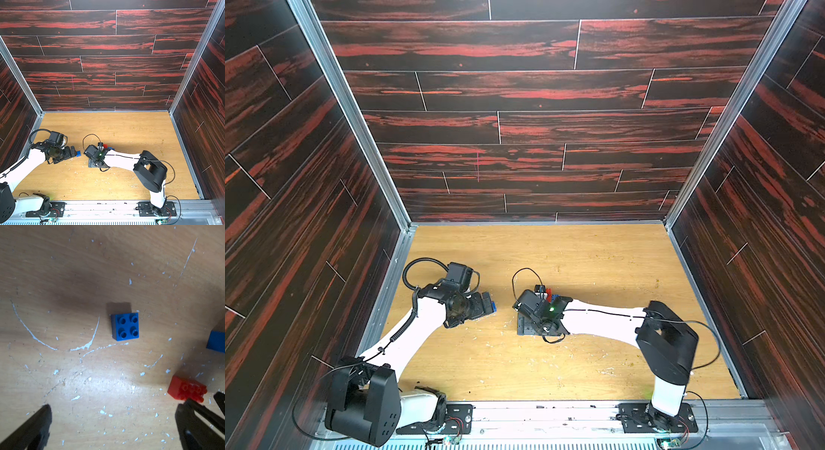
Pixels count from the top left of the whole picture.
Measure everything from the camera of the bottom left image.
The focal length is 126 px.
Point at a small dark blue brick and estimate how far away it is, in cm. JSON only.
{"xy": [125, 327], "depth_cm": 16.0}
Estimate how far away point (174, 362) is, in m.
0.223
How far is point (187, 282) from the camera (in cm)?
20.0
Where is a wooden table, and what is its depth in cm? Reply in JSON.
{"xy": [4, 274], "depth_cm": 13.1}
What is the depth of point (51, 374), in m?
0.164
